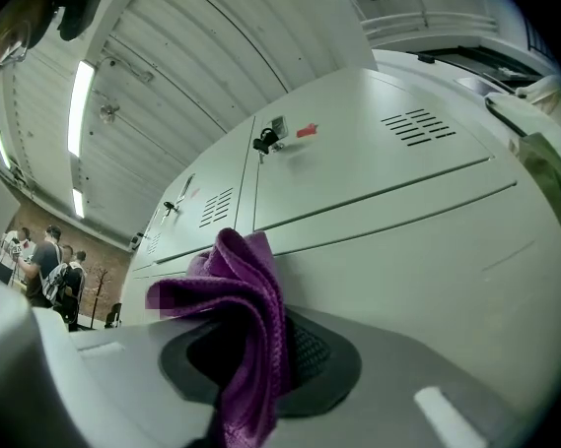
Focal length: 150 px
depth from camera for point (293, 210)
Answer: Approx. 15 cm
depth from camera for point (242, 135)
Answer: Approx. 36 cm
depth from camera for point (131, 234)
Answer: Approx. 292 cm
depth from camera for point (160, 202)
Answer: Approx. 57 cm
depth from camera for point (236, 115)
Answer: Approx. 129 cm
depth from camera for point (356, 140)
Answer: Approx. 15 cm
